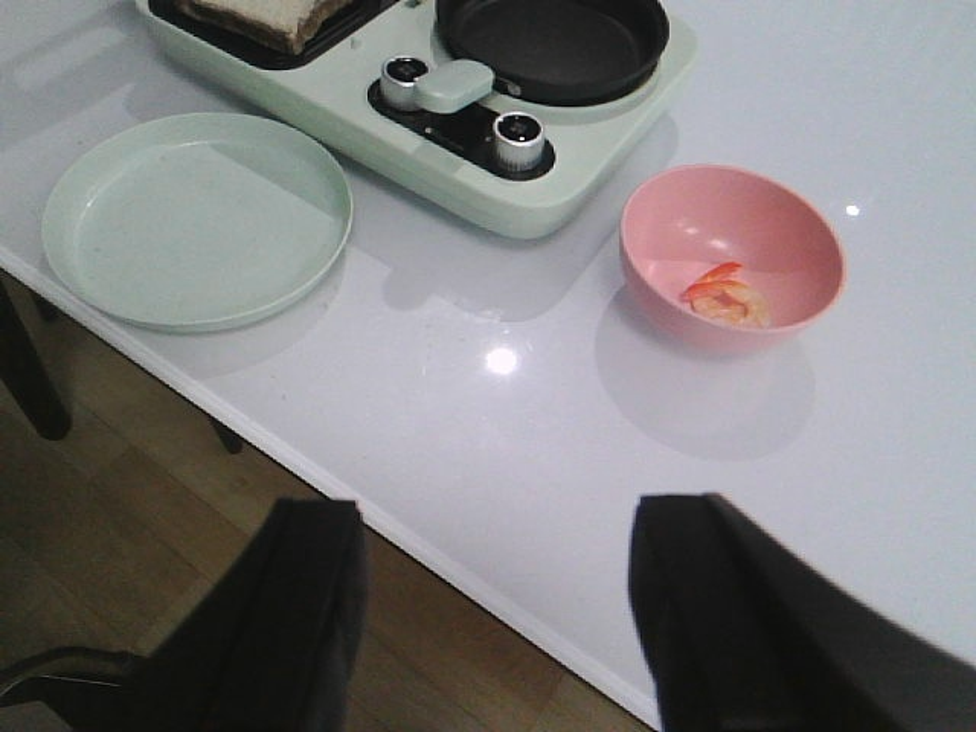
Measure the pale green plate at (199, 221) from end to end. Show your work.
Physical span ≈ 18.2 cm
Edges: (43, 222), (349, 222)
Span in pixels = 349 − 43 = 306 px
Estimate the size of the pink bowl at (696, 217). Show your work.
Physical span ≈ 13.4 cm
Edges: (622, 259), (842, 259)
Span in pixels = 842 − 622 = 220 px
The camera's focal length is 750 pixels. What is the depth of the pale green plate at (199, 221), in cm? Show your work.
Depth = focal length × physical span / span in pixels = 750 × 18.2 / 306 = 44.6 cm
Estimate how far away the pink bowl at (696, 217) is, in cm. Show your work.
Depth = focal length × physical span / span in pixels = 750 × 13.4 / 220 = 45.7 cm
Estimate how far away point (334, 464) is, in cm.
40.6
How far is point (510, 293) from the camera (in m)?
0.48
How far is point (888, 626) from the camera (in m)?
0.08
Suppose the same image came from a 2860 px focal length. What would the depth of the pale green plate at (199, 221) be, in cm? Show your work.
Depth = focal length × physical span / span in pixels = 2860 × 18.2 / 306 = 170.1 cm
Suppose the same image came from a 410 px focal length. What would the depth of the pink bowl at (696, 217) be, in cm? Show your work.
Depth = focal length × physical span / span in pixels = 410 × 13.4 / 220 = 25.0 cm
